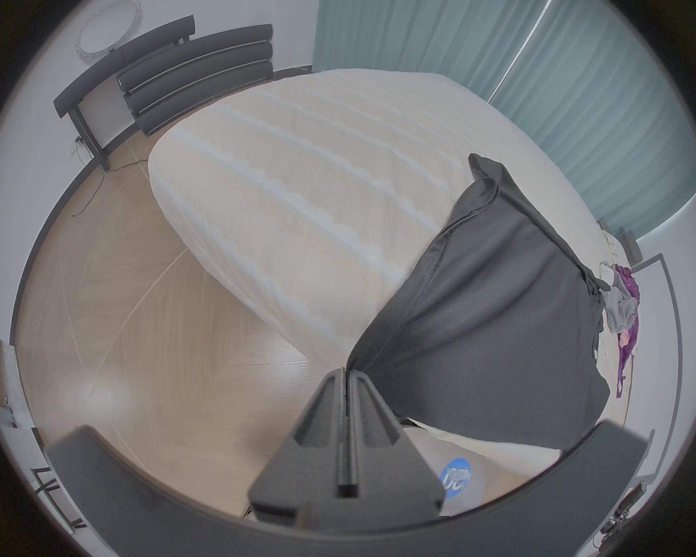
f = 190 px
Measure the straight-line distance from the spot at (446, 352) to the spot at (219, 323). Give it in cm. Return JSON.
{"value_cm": 59.4}
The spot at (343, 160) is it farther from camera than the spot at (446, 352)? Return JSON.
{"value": true}
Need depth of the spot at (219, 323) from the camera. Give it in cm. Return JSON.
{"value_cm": 49.5}
